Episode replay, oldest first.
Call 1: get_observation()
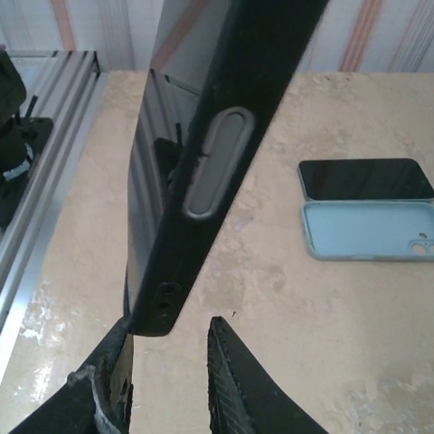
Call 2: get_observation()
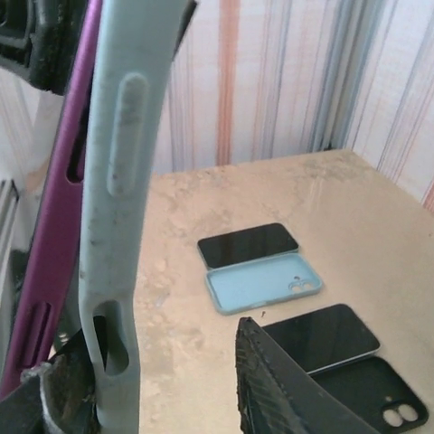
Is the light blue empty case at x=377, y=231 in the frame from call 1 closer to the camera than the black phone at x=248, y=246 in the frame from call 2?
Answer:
yes
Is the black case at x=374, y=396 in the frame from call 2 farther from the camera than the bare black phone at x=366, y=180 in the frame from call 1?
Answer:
no
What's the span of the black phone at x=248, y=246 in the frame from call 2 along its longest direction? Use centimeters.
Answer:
14.8 cm
